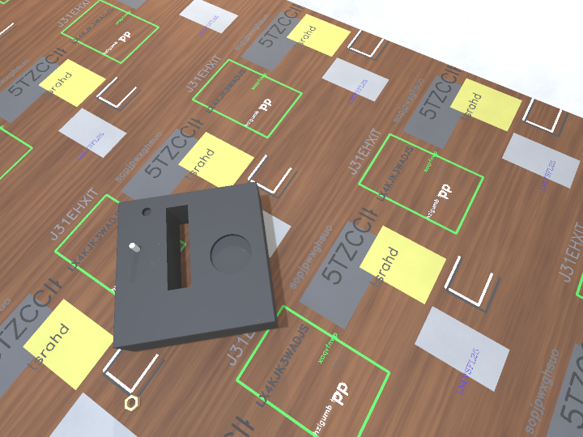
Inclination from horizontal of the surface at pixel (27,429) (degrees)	0 degrees
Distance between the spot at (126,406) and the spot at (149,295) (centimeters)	9 cm
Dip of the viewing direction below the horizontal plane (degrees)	66 degrees
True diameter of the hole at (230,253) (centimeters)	3 cm
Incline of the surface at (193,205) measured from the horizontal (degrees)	0 degrees
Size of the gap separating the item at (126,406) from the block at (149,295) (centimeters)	3 cm
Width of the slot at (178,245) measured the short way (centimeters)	2 cm
